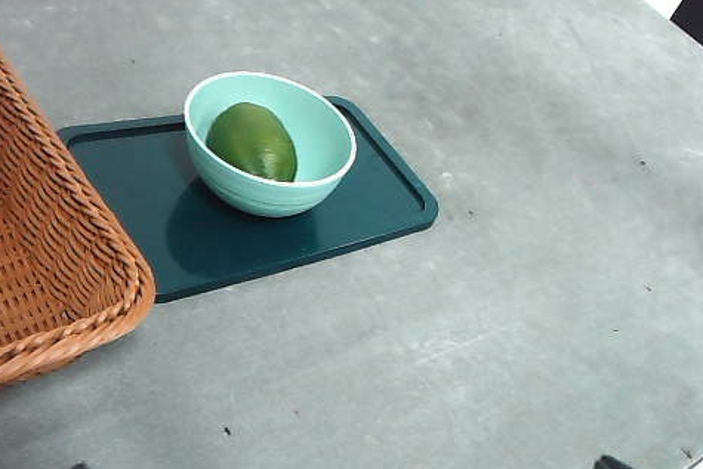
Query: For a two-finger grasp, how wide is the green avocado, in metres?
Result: Approx. 0.06 metres
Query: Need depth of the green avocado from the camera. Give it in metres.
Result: Approx. 0.46 metres
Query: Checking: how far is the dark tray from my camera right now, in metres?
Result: Approx. 0.54 metres
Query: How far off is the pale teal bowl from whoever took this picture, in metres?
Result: Approx. 0.50 metres
